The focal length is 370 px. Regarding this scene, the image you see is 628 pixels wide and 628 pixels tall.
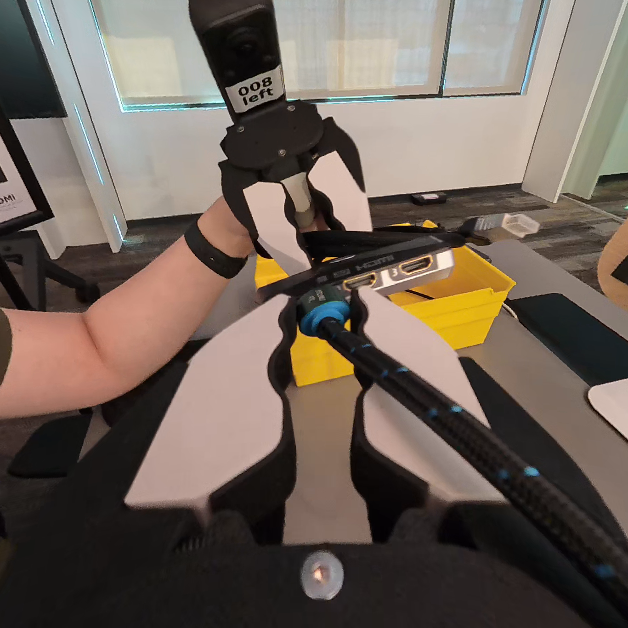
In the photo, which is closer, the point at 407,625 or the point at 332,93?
the point at 407,625

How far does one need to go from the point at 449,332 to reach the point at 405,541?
439 mm

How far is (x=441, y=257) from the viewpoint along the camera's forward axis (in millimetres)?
167

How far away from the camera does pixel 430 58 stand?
2656 mm

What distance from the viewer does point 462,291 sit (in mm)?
530

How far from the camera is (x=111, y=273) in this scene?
222.9 centimetres

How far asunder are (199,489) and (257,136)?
25.5 centimetres

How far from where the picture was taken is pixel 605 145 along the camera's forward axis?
2865 mm

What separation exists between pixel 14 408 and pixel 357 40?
2.952 m

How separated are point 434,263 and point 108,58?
9.318ft

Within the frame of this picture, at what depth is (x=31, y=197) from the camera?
784mm

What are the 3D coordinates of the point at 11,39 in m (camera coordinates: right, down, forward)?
(-0.803, -0.732, 1.026)

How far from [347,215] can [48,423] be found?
23.16 inches

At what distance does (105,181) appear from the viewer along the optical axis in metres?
2.441

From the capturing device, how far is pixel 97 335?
1.279 feet

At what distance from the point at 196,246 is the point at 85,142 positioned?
7.732 feet

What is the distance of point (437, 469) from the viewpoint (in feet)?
0.221

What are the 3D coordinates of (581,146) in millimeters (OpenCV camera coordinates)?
(2236, -1392, 3003)

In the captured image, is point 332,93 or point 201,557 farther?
point 332,93

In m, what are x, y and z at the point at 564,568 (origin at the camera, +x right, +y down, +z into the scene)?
(0.037, 0.038, 0.053)
